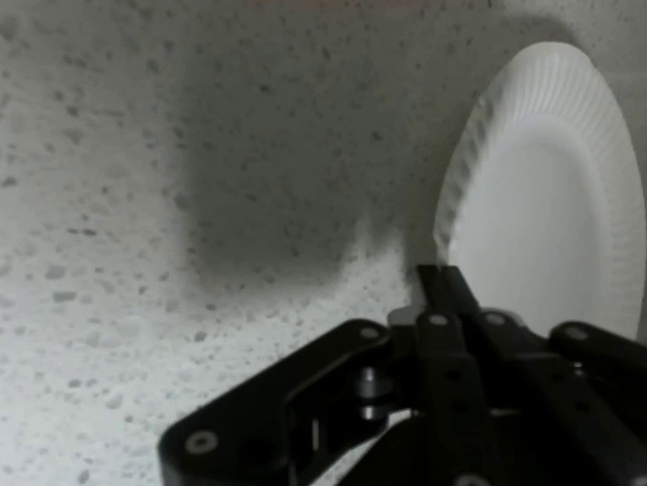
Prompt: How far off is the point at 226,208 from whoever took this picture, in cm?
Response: I'd say 12.8 cm.

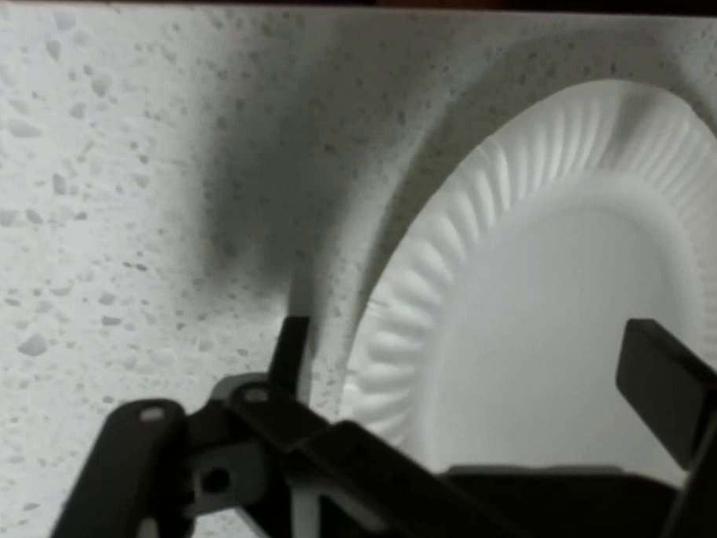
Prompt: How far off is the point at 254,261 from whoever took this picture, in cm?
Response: I'd say 14.9 cm.

